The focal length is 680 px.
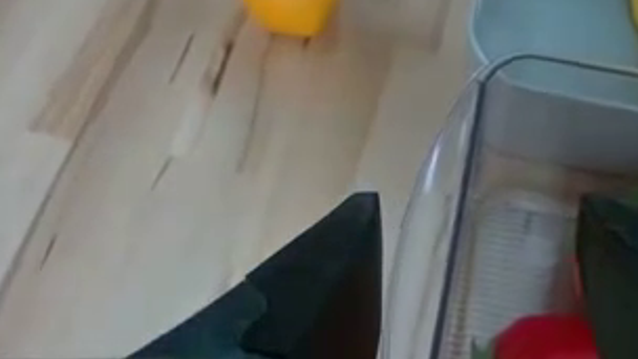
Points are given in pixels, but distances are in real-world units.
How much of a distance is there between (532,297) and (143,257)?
0.170 metres

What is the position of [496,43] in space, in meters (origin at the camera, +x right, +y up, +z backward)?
(0.089, 0.069, -0.330)

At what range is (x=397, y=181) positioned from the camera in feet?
1.034

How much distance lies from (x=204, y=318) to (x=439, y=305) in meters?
0.136

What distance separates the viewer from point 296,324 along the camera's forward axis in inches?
2.69

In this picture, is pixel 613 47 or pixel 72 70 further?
pixel 72 70

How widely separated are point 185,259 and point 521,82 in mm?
164

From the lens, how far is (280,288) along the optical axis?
76 mm

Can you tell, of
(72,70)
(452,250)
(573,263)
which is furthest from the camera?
(72,70)

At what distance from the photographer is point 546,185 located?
1.006 feet

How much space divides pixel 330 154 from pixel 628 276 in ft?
0.803

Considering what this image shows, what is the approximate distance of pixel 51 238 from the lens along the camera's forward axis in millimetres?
322

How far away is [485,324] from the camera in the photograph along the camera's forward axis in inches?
11.41

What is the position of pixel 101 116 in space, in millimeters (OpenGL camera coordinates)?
(-102, 31, -339)

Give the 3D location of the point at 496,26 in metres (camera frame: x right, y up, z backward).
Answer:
(0.090, 0.078, -0.332)

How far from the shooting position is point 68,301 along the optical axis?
312 millimetres

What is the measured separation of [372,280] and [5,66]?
0.313 meters

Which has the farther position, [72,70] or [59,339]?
[72,70]

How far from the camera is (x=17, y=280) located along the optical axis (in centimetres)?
31.6

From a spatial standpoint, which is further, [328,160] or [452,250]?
[328,160]

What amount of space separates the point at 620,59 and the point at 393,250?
14.9 cm

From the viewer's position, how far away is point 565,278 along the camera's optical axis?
0.292 meters

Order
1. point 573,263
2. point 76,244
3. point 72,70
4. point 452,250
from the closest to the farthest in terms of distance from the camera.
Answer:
point 452,250 → point 573,263 → point 76,244 → point 72,70
